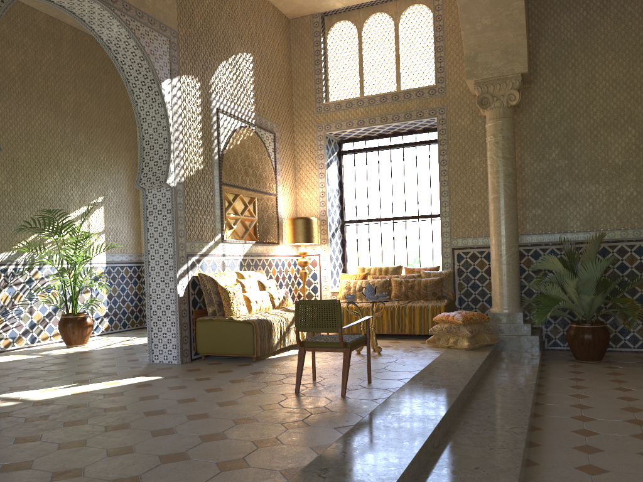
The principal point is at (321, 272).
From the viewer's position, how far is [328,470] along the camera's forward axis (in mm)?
4440

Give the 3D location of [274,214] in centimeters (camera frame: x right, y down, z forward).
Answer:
(-113, -136, 1322)

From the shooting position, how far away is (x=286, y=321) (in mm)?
10586

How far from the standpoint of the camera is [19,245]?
1259 cm

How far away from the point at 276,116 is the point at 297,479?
10.6 metres

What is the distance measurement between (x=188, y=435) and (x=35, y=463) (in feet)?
4.40

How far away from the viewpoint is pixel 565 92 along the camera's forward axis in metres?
11.8

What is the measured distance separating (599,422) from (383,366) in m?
3.20

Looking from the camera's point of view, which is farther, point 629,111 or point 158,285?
point 629,111

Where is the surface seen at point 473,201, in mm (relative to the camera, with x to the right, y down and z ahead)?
(3441, -1589, 12566)

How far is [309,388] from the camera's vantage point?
24.3 feet

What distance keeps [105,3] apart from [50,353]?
7099 mm

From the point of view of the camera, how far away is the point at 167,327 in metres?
9.81

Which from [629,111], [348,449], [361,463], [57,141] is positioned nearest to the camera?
[361,463]

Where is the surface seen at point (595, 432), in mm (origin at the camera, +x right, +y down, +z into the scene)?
(3122, 1824, 6333)

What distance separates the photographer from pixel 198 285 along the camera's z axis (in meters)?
10.3

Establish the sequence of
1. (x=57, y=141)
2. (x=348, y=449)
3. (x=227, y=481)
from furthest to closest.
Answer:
(x=57, y=141) > (x=348, y=449) > (x=227, y=481)

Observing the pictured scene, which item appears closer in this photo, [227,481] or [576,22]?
[227,481]

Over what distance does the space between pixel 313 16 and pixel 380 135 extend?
133 inches

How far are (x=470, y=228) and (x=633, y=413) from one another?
20.6 feet

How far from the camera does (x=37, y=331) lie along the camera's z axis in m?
13.0

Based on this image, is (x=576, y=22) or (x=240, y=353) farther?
(x=576, y=22)

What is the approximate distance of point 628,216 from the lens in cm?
1137
